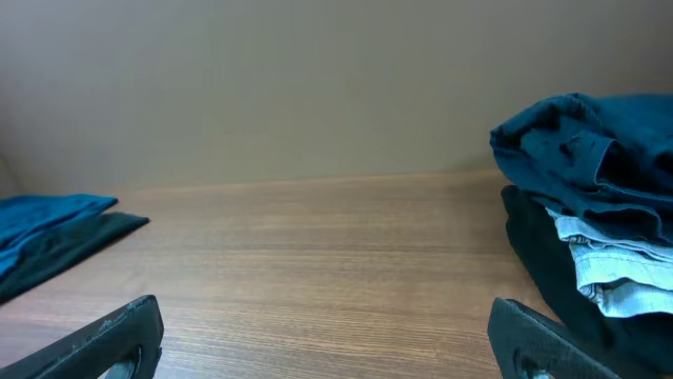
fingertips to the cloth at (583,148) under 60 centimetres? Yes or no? yes
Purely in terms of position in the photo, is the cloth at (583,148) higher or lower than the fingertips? higher
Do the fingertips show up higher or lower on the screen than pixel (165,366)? higher
